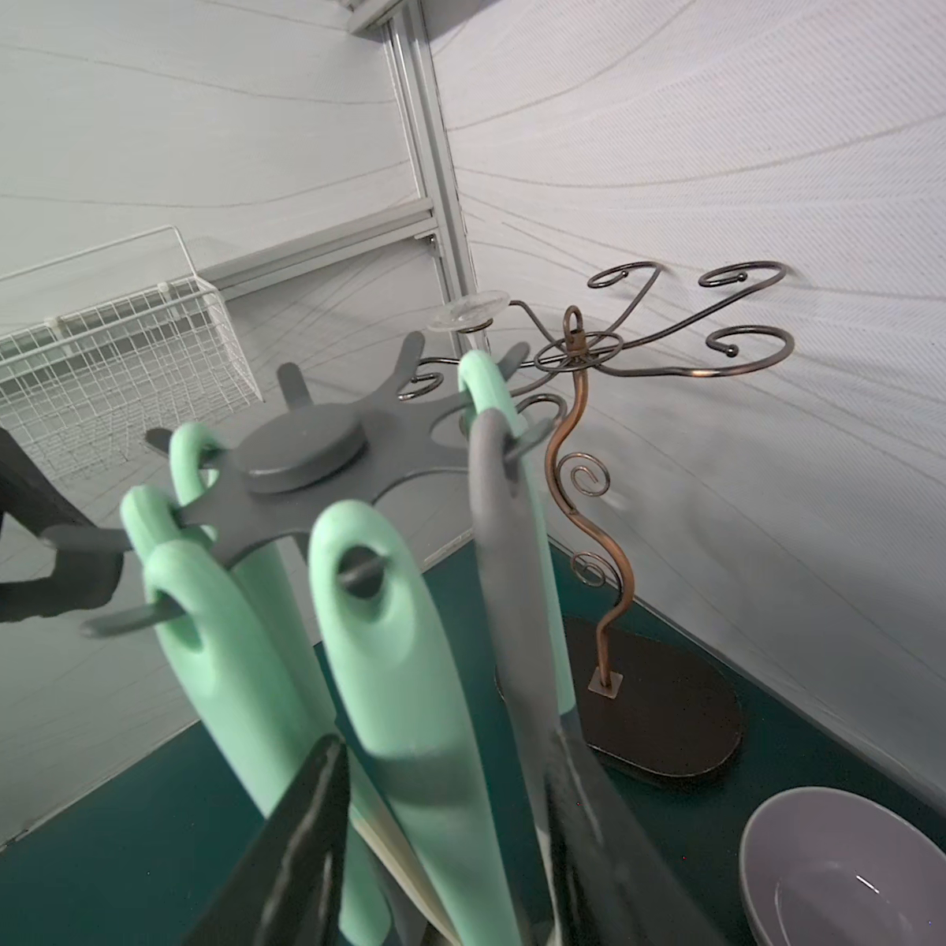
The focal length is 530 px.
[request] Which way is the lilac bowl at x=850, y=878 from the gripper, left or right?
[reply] Easy: right.
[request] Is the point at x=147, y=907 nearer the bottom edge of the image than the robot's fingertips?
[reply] Yes.
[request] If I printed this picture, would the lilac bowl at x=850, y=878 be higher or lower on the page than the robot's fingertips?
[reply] The lilac bowl at x=850, y=878 is lower in the picture.
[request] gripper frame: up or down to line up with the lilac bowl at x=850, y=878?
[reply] Go down.
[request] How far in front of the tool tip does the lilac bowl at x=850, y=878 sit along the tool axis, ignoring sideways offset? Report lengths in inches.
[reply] Roughly 5.1 inches ahead of the tips.
